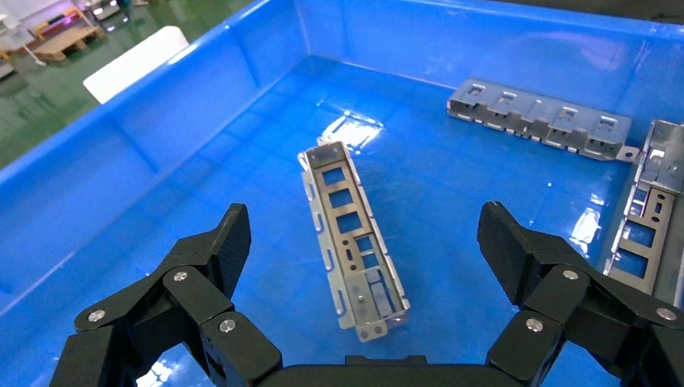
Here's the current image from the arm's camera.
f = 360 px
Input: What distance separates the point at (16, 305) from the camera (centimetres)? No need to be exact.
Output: 25 centimetres
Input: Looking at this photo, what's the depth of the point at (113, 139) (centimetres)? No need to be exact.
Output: 26 centimetres
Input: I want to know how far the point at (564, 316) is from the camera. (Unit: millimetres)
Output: 87 millimetres
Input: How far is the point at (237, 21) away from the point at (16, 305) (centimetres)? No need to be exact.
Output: 26 centimetres
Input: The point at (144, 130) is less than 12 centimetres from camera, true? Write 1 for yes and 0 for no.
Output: 0
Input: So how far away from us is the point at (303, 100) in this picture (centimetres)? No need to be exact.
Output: 33 centimetres
